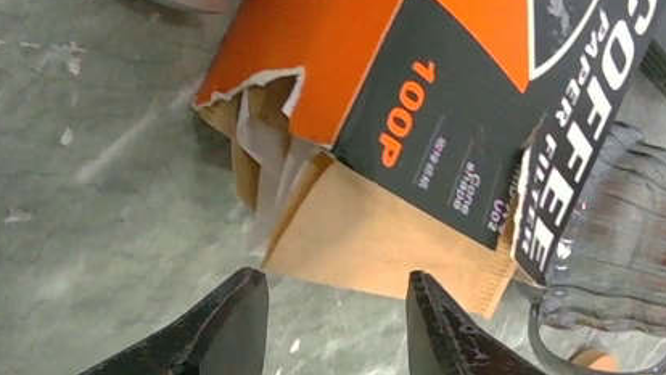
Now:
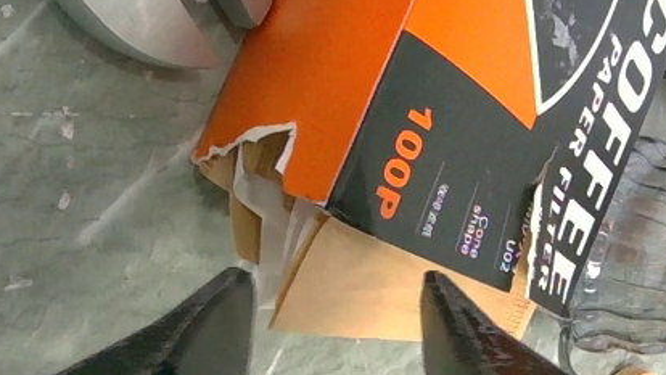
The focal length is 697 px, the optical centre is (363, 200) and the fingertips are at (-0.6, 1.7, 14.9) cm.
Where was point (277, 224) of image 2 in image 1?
[273, 172]
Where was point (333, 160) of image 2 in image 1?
[340, 104]
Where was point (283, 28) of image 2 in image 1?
out of view
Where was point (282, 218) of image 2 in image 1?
[278, 166]
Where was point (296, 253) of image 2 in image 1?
[292, 198]
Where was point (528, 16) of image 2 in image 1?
out of view
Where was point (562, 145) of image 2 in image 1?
[549, 113]
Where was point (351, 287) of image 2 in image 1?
[342, 237]
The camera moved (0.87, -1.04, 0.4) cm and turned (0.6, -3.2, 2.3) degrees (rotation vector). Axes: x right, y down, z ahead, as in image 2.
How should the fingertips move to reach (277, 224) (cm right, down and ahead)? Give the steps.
Same point in image 1: (273, 172)
Lens distortion: small
Corrected for the turn = (273, 172) rotated by (-0.6, 3.2, -2.3) degrees = (311, 182)
Shift in y = 182 - 224 = -42 px
Pixels from centre = 182 - 200 = -18 px
Depth = (focal length * move down - pixels from centre * move ahead) / shift = (697 * (-1.04) - (-18) * 0.4) / (-42) = (-724.88 - (-7.2)) / (-42) = -717.68 / (-42) = 17.1 cm
Right of the camera = (x - centre x) * depth / focal length = (277 - 363) * 17.1 / 697 = -2.1 cm
Down from the camera = (y - centre y) * depth / focal length = (224 - 200) * 17.1 / 697 = 0.6 cm
From the fingertips = (right, down, depth) - fingertips = (-2.1, 0.6, 17.1) - (-0.6, 1.7, 14.9) = (-1.5, -1.1, 2.2) cm
Between the fingers? no
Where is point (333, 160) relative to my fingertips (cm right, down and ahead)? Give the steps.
Same point in image 1: (340, 104)
Lens distortion: small
Corrected for the turn = (340, 104) rotated by (-0.6, 3.2, -2.3) degrees = (375, 112)
Shift in y = 112 - 160 = -48 px
Pixels from centre = 112 - 200 = -88 px
Depth = (focal length * move down - pixels from centre * move ahead) / shift = (697 * (-1.04) - (-88) * 0.4) / (-48) = (-724.88 - (-35.2)) / (-48) = -689.68 / (-48) = 14.4 cm
Right of the camera = (x - centre x) * depth / focal length = (333 - 363) * 14.4 / 697 = -0.6 cm
Down from the camera = (y - centre y) * depth / focal length = (160 - 200) * 14.4 / 697 = -0.8 cm
From the fingertips = (right, down, depth) - fingertips = (-0.6, -0.8, 14.4) - (-0.6, 1.7, 14.9) = (0.0, -2.5, -0.5) cm
Between the fingers? no
